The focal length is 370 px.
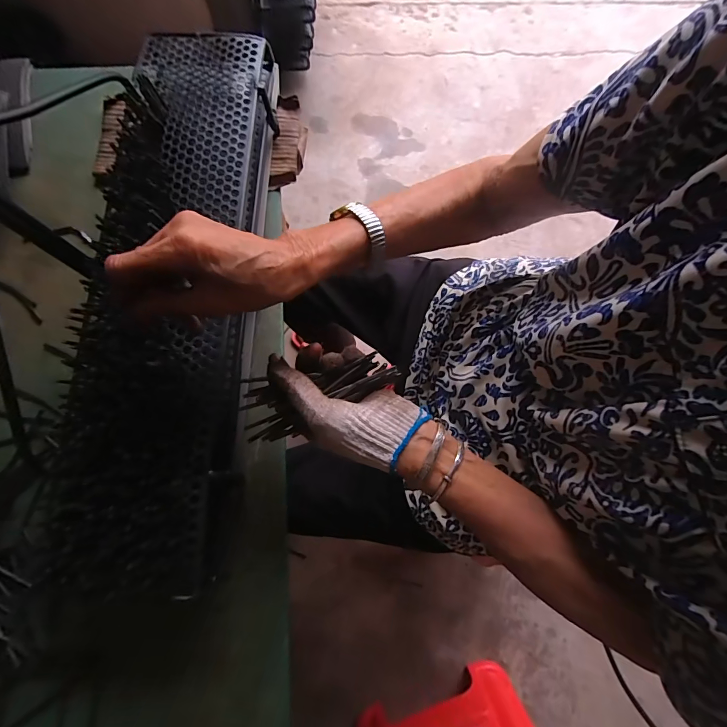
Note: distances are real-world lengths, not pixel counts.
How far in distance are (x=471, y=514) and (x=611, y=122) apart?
0.901ft

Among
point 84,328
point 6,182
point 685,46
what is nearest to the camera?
point 685,46

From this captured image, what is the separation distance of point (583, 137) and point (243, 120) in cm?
35.1

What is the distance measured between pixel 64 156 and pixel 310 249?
466mm

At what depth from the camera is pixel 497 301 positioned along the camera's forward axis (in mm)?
409

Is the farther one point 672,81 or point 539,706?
point 539,706

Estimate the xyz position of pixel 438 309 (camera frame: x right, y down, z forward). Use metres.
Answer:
(0.097, -0.069, 0.479)

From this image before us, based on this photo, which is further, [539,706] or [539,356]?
[539,706]

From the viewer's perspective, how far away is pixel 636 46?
1348 mm

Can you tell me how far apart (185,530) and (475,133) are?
4.583 ft

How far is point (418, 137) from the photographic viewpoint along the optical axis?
1.245 meters

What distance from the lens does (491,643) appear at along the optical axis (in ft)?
2.988

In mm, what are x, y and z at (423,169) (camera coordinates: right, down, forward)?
(196, -636, 1220)

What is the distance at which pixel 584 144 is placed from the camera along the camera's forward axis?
0.790 ft

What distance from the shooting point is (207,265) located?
24.2 cm

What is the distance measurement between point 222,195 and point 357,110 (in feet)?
3.690

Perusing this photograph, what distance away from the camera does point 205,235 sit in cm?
24.0

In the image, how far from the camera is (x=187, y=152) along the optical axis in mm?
402

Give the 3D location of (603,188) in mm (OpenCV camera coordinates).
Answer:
(163, -118, 252)

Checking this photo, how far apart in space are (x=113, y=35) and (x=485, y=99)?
1.217m

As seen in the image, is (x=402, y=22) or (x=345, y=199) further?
(x=402, y=22)

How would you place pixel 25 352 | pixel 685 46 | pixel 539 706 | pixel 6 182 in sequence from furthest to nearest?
1. pixel 539 706
2. pixel 6 182
3. pixel 25 352
4. pixel 685 46

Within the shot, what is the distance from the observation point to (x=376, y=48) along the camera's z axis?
4.399 feet
